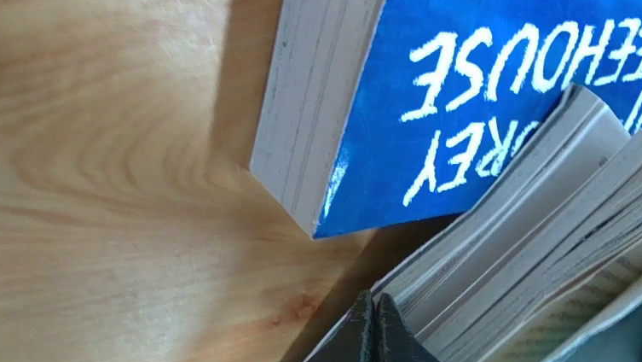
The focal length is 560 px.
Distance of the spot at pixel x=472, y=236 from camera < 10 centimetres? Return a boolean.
False
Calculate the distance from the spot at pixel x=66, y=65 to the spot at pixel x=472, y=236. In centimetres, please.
9.6
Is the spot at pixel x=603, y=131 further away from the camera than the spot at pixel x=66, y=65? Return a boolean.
True
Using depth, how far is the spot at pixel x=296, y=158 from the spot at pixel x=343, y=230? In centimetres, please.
1.8
